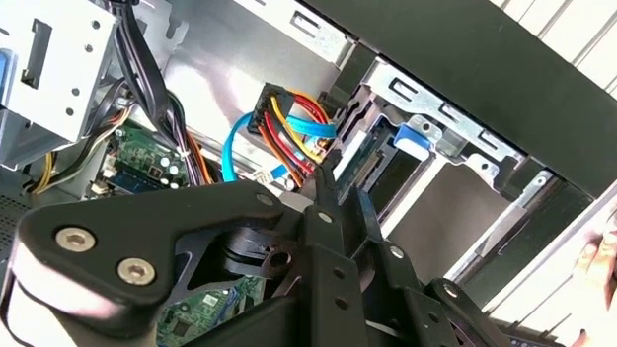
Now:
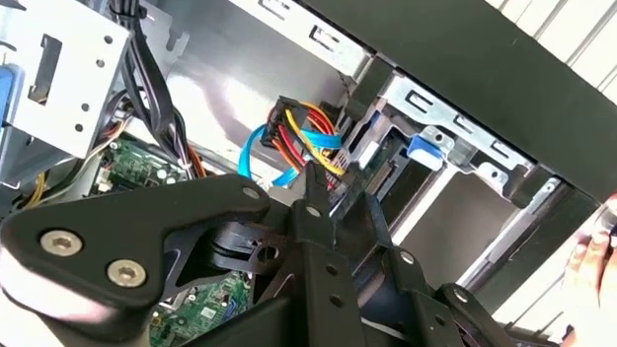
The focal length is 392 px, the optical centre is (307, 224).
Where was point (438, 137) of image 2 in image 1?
[426, 126]
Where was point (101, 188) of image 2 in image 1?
[105, 174]
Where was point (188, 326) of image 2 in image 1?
[190, 313]
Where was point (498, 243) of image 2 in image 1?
[487, 237]
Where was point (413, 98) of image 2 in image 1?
[397, 85]
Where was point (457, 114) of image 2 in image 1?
[443, 103]
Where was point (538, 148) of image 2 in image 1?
[529, 139]
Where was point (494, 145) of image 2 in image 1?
[481, 135]
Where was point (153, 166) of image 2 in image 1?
[157, 153]
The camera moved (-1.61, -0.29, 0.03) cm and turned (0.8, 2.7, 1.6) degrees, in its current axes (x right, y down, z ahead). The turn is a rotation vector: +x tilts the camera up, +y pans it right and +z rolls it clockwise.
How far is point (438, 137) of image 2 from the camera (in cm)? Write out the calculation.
In image 1: (426, 126)
Lens distortion: small
With the camera's turn undone = (426, 126) rotated by (-0.8, -2.7, -1.6) degrees = (403, 130)
Shift in x = 403 - 438 = -35 px
Pixels from centre = 403 - 307 = 96 px
Depth = (focal length · move right - pixels from centre · move ahead) / shift = (392 · (-1.61) - 96 · 0.03) / (-35) = (-631.12 - 2.88) / (-35) = -634 / (-35) = 18.1 cm
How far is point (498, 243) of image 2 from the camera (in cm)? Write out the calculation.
In image 1: (487, 237)
Lens distortion: small
With the camera's turn undone = (487, 237) rotated by (-0.8, -2.7, -1.6) degrees = (466, 237)
Shift in x = 466 - 498 = -32 px
Pixels from centre = 466 - 307 = 159 px
Depth = (focal length · move right - pixels from centre · move ahead) / shift = (392 · (-1.61) - 159 · 0.03) / (-32) = (-631.12 - 4.77) / (-32) = -635.89 / (-32) = 19.9 cm
